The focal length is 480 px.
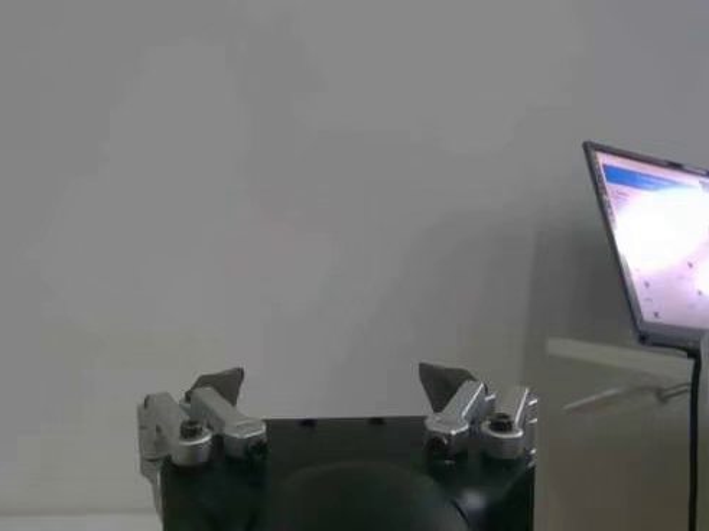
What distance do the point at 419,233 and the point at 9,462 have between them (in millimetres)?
511

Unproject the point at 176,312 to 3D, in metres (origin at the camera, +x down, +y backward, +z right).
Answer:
(0.051, -0.501, -0.192)

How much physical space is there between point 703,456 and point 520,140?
431 millimetres

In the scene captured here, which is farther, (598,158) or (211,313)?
(598,158)

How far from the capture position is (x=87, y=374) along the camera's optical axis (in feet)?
1.52

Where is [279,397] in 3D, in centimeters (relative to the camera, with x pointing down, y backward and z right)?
(15.2, -54.1, -8.7)

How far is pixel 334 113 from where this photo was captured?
22.38 inches

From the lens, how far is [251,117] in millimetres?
533

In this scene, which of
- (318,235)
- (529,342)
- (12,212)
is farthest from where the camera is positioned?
(529,342)

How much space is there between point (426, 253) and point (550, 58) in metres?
0.34

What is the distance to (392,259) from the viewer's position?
59.7 cm

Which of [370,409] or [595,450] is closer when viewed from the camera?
[370,409]

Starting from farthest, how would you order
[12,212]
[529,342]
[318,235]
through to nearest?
[529,342] > [318,235] > [12,212]

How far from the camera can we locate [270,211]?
54.1 centimetres

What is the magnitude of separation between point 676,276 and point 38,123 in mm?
723

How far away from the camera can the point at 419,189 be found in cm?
61.0

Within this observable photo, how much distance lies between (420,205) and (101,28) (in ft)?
1.33

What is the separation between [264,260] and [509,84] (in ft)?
1.34

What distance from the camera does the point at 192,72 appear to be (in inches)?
19.99

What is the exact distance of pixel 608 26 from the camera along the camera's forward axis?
725 mm

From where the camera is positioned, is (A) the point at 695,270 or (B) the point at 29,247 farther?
(A) the point at 695,270

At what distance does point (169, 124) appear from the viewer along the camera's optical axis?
19.66 inches

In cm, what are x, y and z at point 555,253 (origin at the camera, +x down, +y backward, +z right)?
(-1.7, -68.5, 27.9)
